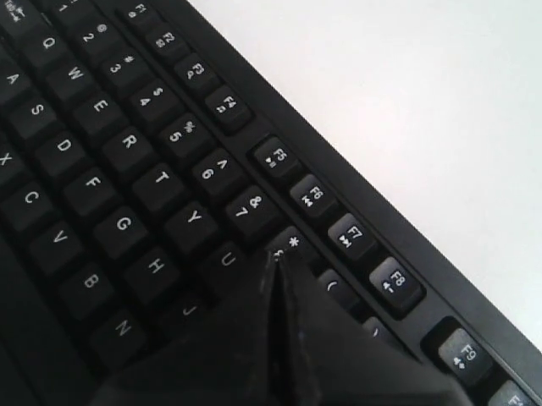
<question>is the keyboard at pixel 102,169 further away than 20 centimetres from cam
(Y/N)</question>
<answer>N</answer>
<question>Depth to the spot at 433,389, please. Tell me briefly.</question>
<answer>5.2 centimetres.</answer>
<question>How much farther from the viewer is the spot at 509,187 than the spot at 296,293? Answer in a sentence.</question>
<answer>The spot at 509,187 is farther by 7.6 centimetres.</answer>
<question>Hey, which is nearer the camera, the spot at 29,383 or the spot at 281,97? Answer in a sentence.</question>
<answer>Pretty sure it's the spot at 29,383.</answer>
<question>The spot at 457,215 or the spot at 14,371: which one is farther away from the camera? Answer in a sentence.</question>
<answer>I think the spot at 457,215.</answer>
